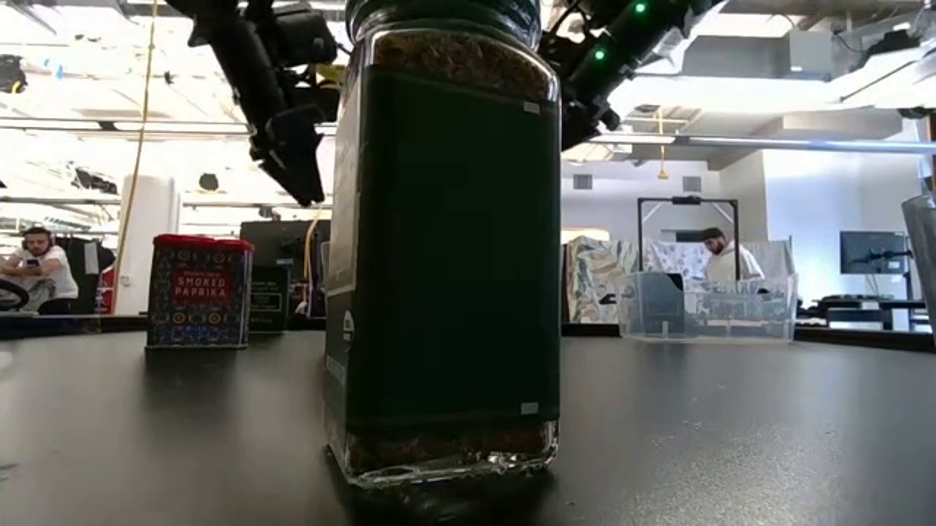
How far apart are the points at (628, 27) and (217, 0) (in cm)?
43.3
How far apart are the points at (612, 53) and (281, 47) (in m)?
0.37
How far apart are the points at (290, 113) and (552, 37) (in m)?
0.30
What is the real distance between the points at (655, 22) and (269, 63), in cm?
42.0
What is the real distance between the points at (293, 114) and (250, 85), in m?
0.09
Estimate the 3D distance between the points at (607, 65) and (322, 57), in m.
0.34
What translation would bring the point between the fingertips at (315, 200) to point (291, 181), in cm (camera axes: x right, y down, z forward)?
-3.5, -2.6, 1.6
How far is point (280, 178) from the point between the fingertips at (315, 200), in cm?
5.6
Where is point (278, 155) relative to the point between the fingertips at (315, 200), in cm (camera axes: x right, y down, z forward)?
-1.5, -3.9, -7.4
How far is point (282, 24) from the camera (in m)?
0.54
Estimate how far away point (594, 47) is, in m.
0.53
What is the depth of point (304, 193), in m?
0.61
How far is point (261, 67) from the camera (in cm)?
52.3
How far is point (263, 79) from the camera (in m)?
0.53
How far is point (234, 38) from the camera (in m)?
0.51
